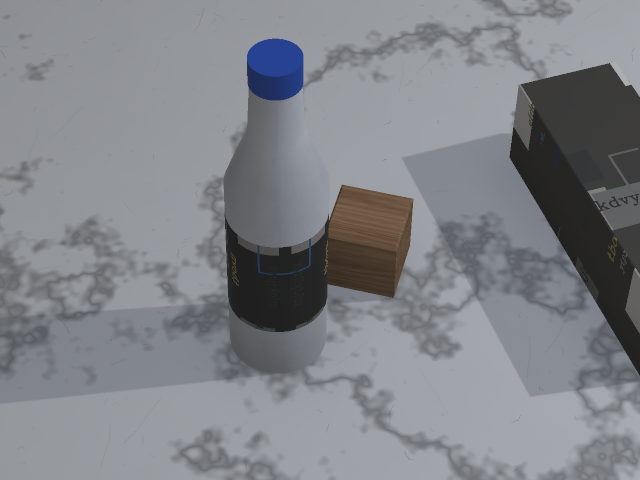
Between the surface at <639, 45> and the cube near <368, 240>, the nearer to the camera turns out to be the cube near <368, 240>.
The bottle near <276, 221> has a depth from the camera of 97.1 centimeters.
Judging by eye, the surface at <156, 265> is 113.0 centimeters from the camera.
Looking through the camera, the surface at <594, 294> is about 111.1 centimeters away.
In this image, the depth of the surface at <296, 290> is roughly 101.8 centimeters.
A straight line from the cube near <368, 240> to the bottle near <276, 221> would be 12.5 centimeters long.
The surface at <168, 38> sits 127.9 centimeters from the camera.
From where the picture was taken, the surface at <145, 342> is about 108.7 centimeters away.
